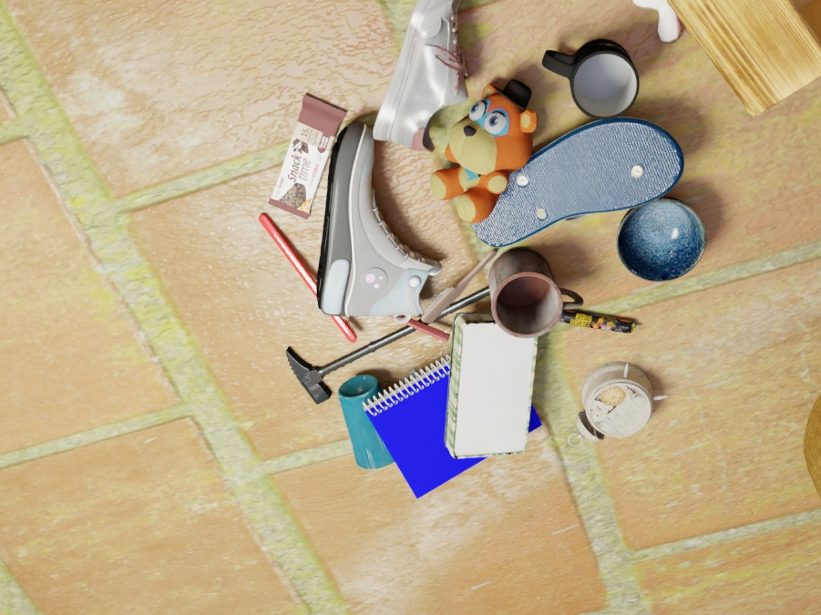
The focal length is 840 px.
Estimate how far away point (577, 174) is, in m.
1.028
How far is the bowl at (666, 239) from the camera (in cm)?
108.2
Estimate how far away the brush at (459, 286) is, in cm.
112.3
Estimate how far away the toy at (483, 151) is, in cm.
101.7
